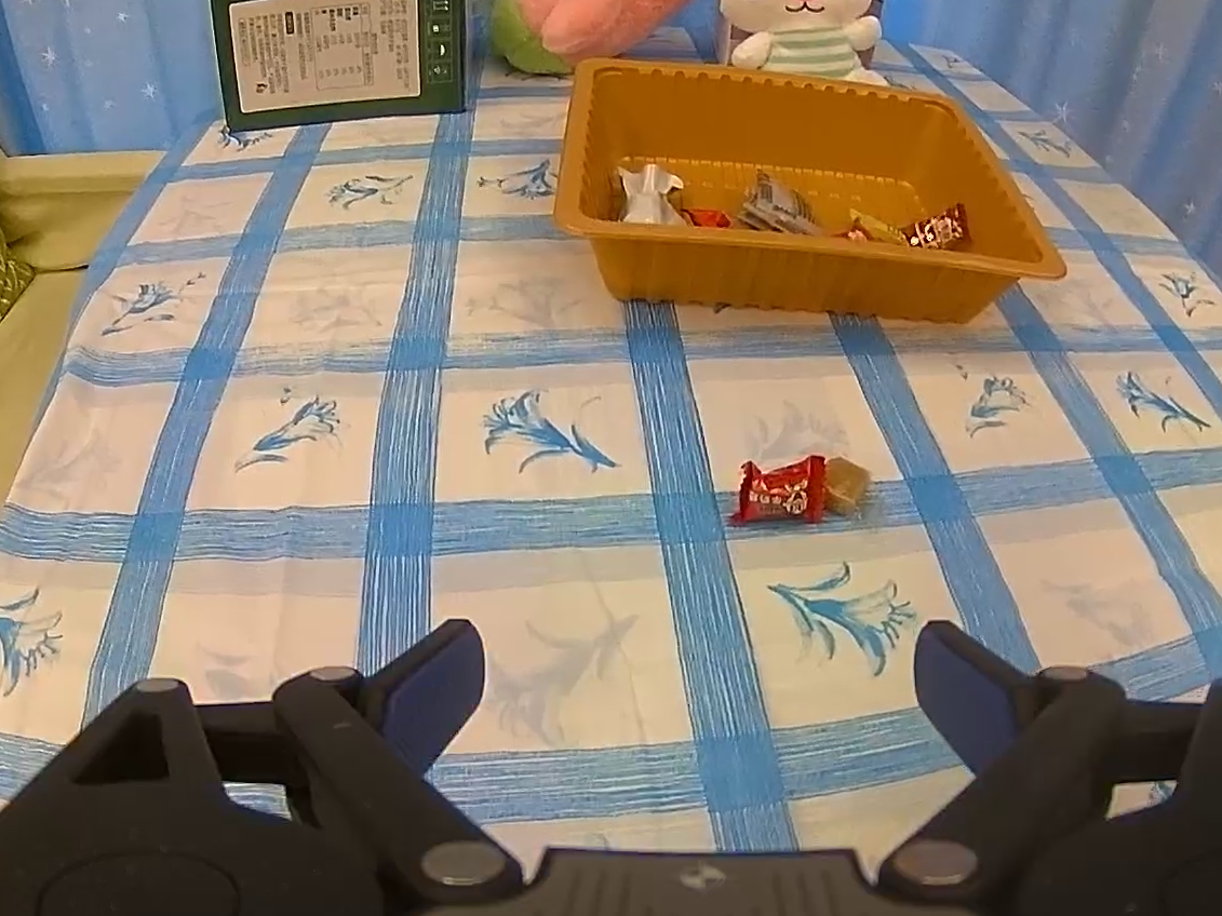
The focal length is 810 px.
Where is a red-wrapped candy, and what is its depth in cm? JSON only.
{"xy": [791, 492], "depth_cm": 33.4}
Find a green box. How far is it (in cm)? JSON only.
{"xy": [341, 19], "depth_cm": 50.9}
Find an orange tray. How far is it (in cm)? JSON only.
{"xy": [899, 156], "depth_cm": 55.5}
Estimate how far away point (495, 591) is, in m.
0.305
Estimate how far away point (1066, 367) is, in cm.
44.9
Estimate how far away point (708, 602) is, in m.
0.314
